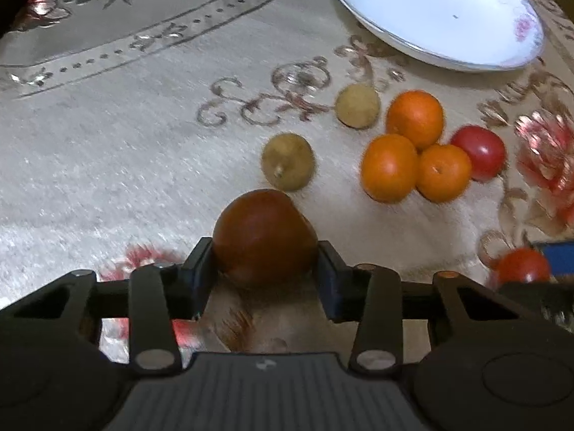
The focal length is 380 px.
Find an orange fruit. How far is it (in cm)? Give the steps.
Position in the image: (388, 168)
Opposite edges: (387, 203), (391, 134)
Size in pixels = sqrt((391 - 387)^2 + (203 - 134)^2) = 69 px
Actual size ≈ 3.3 cm
Depth = focal length * actual size / size in pixels = 380 * 3.3 / 69 = 18.2 cm
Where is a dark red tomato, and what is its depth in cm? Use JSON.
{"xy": [484, 148], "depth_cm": 17.7}
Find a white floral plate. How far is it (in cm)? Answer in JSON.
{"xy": [436, 4], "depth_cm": 27.3}
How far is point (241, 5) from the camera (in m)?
0.272
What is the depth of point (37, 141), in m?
0.194
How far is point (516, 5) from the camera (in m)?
0.249
